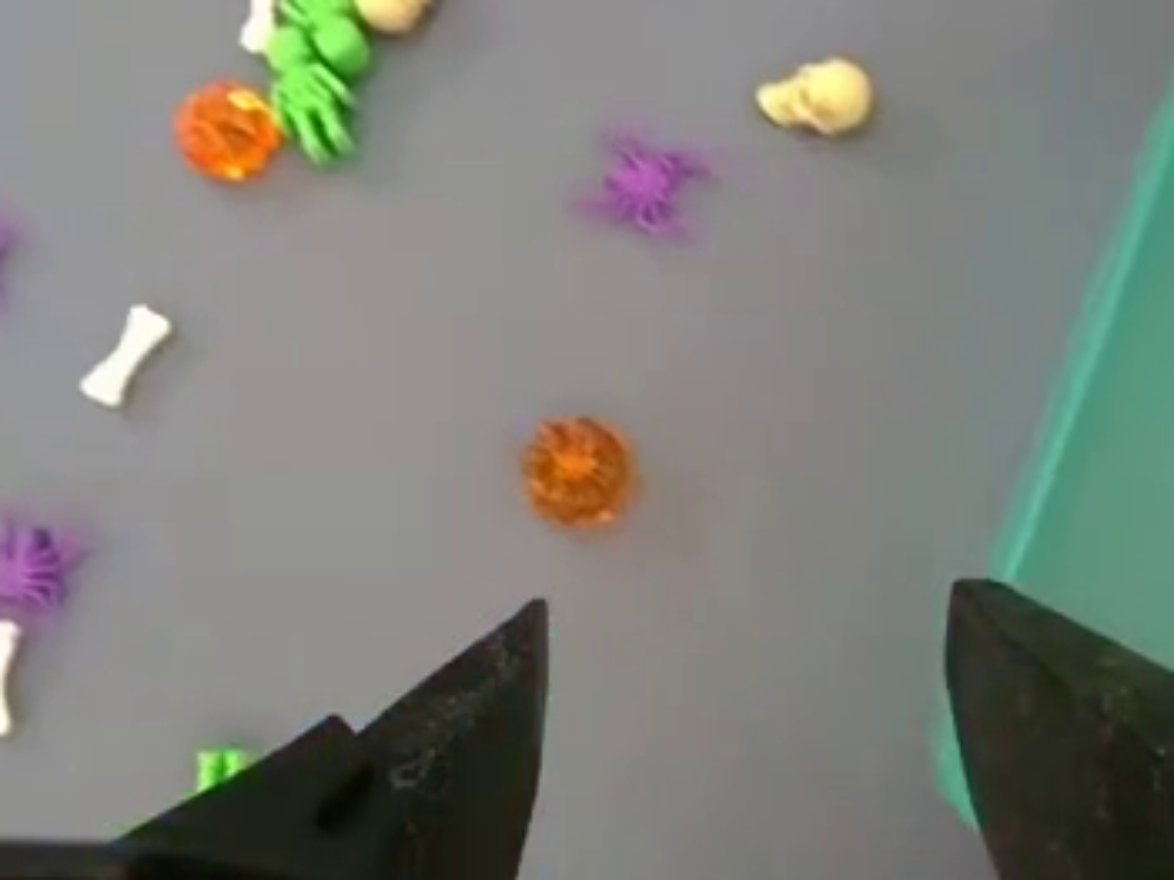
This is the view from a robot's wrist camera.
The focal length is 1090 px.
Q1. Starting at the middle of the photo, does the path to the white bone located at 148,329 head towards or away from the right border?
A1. Away from.

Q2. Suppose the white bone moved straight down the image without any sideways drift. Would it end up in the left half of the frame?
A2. Yes.

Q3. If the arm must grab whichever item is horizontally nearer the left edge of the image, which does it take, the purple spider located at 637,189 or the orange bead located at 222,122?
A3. The orange bead.

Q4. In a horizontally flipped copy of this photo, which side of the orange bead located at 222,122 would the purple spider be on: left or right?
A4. Left.

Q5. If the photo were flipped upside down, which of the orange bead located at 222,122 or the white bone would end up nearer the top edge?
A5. The white bone.

